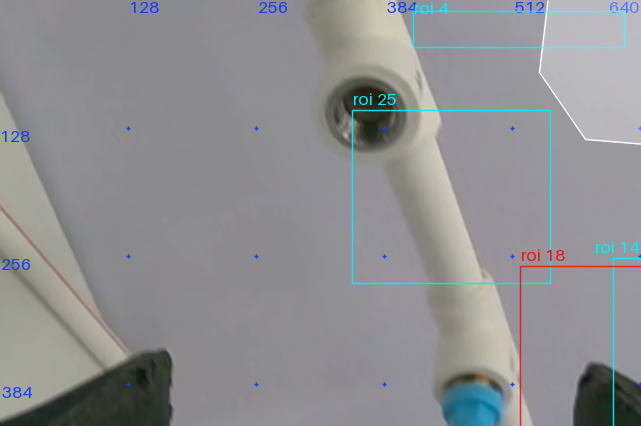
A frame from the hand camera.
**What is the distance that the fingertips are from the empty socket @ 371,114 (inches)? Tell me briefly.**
About 4.9 inches straight-line.

